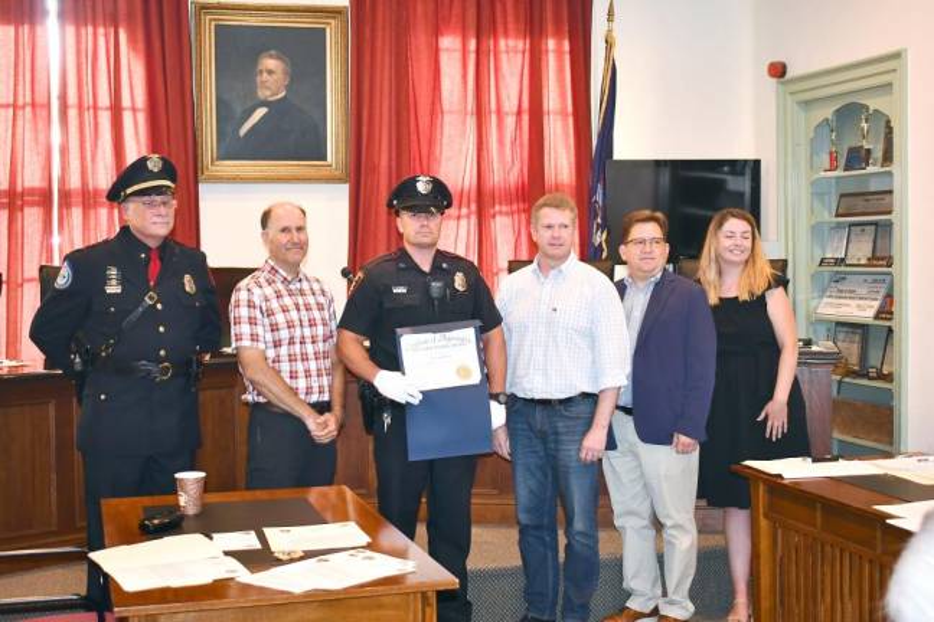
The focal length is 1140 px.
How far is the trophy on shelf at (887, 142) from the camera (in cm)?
677.0
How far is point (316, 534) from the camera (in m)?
2.651
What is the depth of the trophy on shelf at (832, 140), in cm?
728.9
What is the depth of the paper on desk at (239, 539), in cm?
261.5
